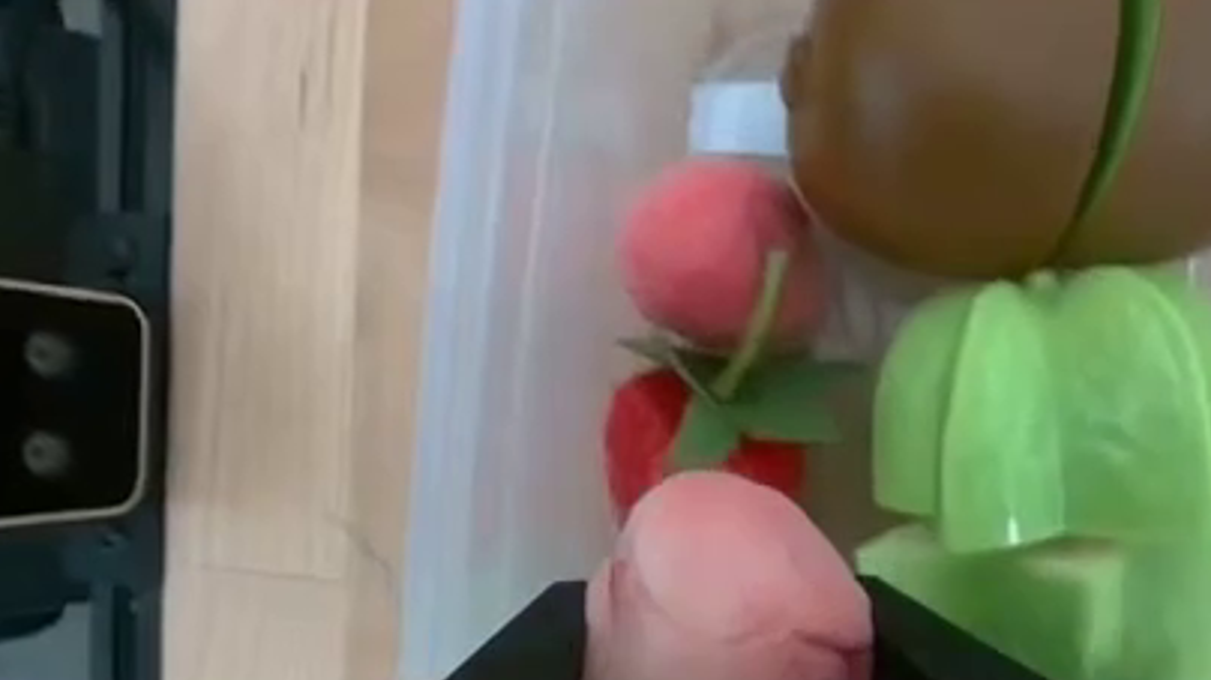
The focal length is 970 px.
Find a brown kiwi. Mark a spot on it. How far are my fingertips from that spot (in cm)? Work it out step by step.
Where the fingertips would meet: pixel (712, 619), depth: about 10.9 cm
Brown kiwi: pixel (951, 58), depth: about 11.2 cm
Forward = object depth - fingertip depth = 11.2 - 10.9 = 0.3 cm
Right of the fingertips: about 2.8 cm
Down from the fingertips: about -6.4 cm
Distance = sqrt(forward^2 + right^2 + down^2) = sqrt(0.3^2 + 2.8^2 + (-6.4)^2) = 7.0 cm
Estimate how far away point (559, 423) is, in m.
0.18
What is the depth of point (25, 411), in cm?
17.0
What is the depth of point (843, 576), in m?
0.10
